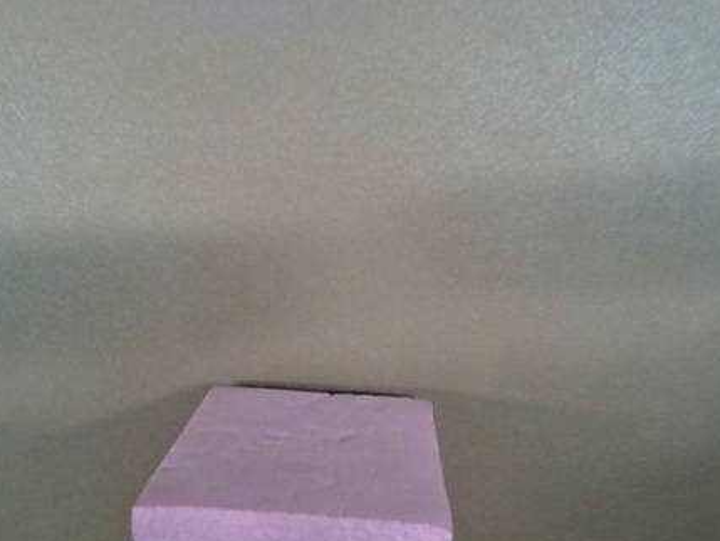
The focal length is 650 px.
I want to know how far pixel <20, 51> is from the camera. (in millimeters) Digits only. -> 168
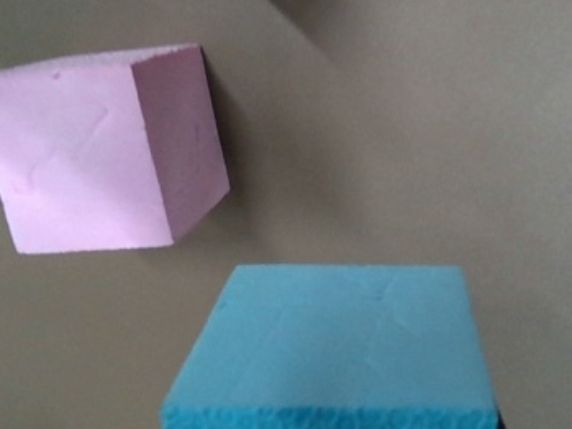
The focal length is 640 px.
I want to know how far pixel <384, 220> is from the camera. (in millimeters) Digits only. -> 269
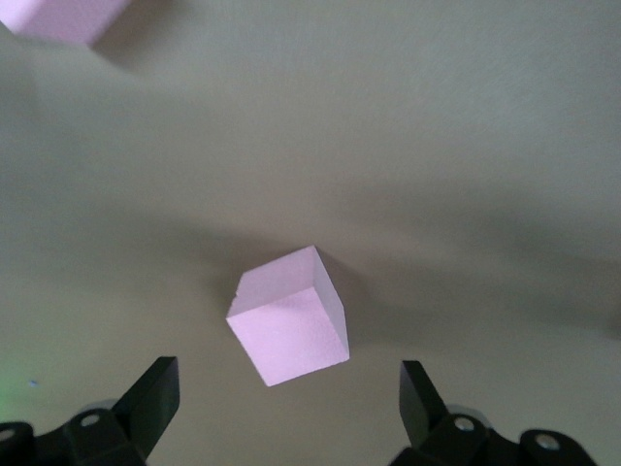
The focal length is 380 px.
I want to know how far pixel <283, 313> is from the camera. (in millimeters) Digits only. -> 231
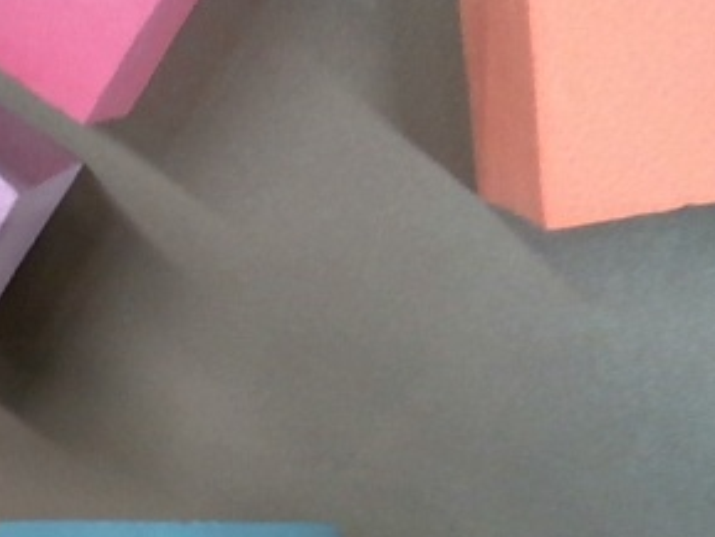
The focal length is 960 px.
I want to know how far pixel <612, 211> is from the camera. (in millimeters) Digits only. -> 193
